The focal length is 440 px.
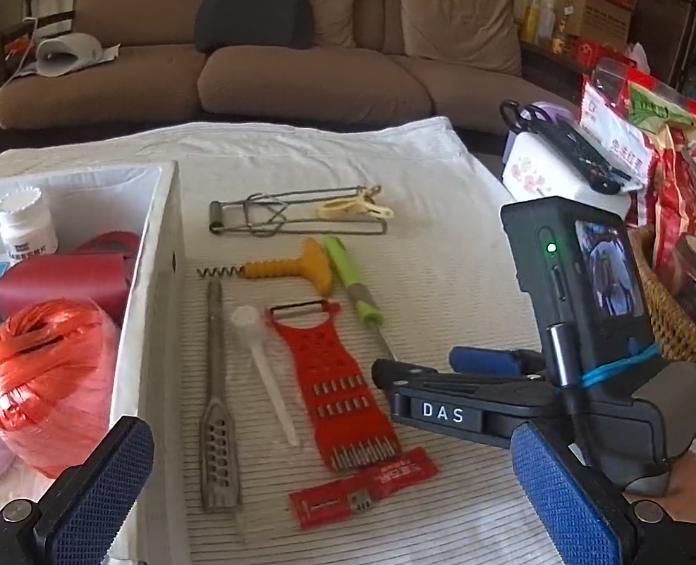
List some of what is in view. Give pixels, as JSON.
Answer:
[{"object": "white box", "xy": [160, 316]}]

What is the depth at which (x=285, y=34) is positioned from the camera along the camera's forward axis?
1223 millimetres

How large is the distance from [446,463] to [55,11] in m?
2.04

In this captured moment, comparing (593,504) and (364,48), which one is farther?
(364,48)

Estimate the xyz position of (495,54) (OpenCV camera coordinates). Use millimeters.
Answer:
(600, -919, 1508)

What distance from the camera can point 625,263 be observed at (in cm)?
17.6

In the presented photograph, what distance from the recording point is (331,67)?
3.648 feet

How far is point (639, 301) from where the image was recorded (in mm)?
169

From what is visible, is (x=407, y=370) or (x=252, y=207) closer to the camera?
(x=407, y=370)

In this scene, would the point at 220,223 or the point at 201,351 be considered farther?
the point at 220,223

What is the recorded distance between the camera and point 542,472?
90 millimetres

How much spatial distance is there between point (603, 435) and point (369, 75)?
46.66 inches

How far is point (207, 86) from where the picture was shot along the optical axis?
999 millimetres

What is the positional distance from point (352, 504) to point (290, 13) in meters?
1.43

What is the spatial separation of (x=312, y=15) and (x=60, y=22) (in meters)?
0.96

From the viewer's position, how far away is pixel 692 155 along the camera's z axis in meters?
0.43

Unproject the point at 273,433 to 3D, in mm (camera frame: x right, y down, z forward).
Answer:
(-48, 99, 268)

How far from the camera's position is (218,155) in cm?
57.8
